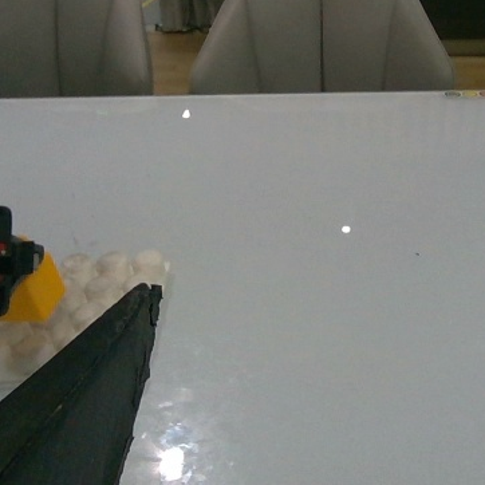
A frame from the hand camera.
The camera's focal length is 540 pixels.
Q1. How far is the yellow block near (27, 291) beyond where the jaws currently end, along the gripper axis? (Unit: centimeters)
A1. approximately 19.5 centimeters

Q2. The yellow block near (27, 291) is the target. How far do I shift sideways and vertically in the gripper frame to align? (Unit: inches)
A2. left: 8.0 inches, down: 7.2 inches

